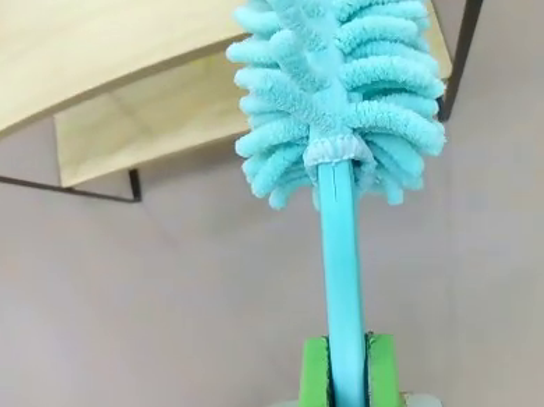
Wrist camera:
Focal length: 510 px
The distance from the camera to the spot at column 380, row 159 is 145 mm.
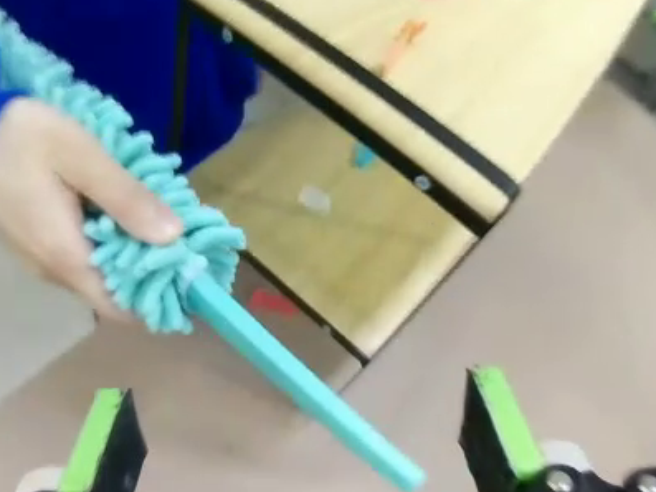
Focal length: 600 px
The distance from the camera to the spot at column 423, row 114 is 271 mm.
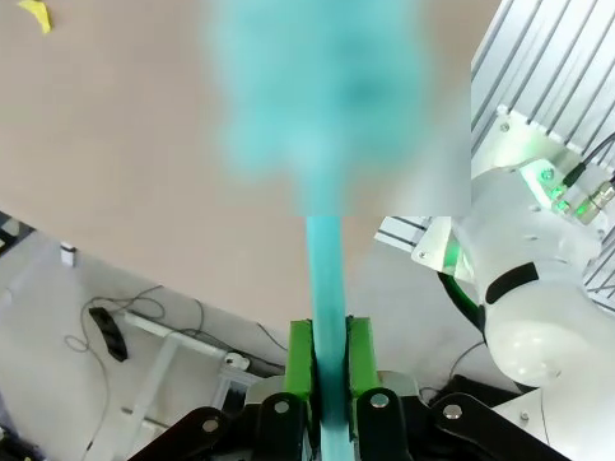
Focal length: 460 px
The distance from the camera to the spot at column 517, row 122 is 496 mm.
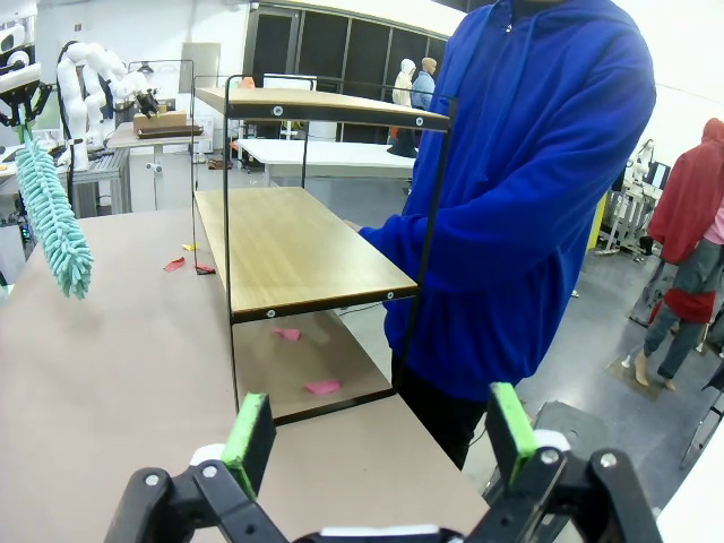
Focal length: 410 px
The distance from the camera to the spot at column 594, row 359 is 2065 mm.
